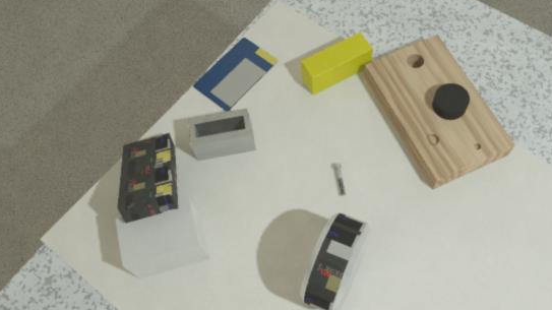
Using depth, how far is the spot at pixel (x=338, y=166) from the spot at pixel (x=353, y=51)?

12.5 centimetres

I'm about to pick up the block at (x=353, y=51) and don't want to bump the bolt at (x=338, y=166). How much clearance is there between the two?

8.9 centimetres

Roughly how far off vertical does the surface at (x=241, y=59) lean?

90°

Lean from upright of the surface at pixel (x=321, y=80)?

0°

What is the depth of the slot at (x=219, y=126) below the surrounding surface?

2.4 centimetres

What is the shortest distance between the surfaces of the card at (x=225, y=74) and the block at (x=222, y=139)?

2.1 centimetres

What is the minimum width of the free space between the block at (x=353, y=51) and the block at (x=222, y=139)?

7.4 centimetres

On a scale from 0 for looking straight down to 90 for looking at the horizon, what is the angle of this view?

28°

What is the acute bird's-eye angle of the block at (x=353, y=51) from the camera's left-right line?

27°

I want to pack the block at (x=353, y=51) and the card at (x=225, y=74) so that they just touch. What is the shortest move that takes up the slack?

3.6 centimetres

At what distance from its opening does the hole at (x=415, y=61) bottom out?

1.6 centimetres

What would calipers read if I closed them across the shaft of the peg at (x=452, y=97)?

3.5 centimetres

